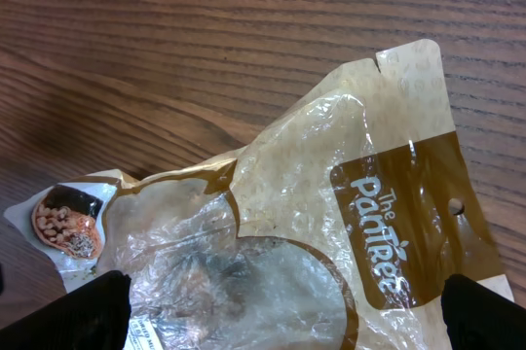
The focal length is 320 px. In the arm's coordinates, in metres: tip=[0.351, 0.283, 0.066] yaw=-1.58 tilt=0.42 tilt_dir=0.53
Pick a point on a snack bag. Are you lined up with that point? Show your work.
Snack bag: pixel (288, 246)
Going straight down, the gripper lands at: (317, 244)
Gap right in the image: about -0.013 m
Gap up in the image: about -0.002 m
Image right, in the arm's axes = (cos(yaw), sin(yaw)) = (cos(-1.58), sin(-1.58)) = (-0.009, -1.000)
Image up, in the arm's axes = (-sin(yaw), cos(yaw)) = (1.000, -0.009)
Move = gap right * image right + gap up * image up = -0.013 * (-0.009, -1.000) + (-0.002) * (1.000, -0.009) = (-0.002, 0.013) m
New position = tip + move = (0.351, 0.283) + (-0.002, 0.013) = (0.349, 0.296) m
Length of the move = sqrt((-0.002)^2 + 0.013^2) = 0.013 m
Lined up (within 0.02 m)? 0.013 < 0.02, so yes
